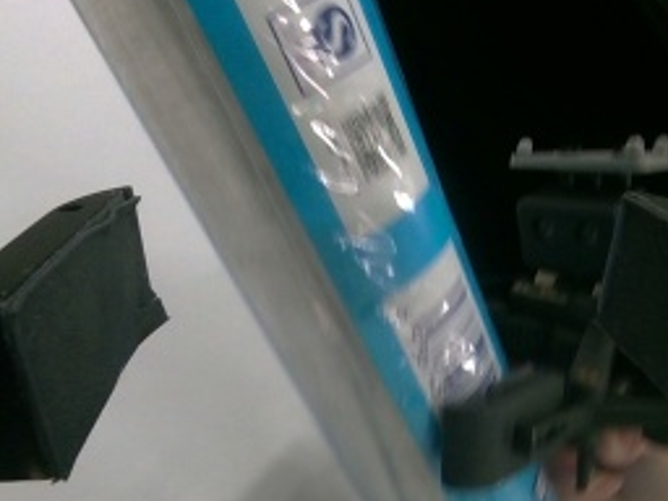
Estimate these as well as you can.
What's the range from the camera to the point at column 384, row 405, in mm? Close to 138 mm.
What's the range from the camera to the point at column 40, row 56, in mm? Close to 353 mm.
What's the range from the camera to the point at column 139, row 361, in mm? Close to 277 mm.
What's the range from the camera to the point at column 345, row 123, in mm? Close to 122 mm.
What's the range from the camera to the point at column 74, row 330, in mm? Close to 77 mm.
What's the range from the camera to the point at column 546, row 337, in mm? Close to 211 mm.
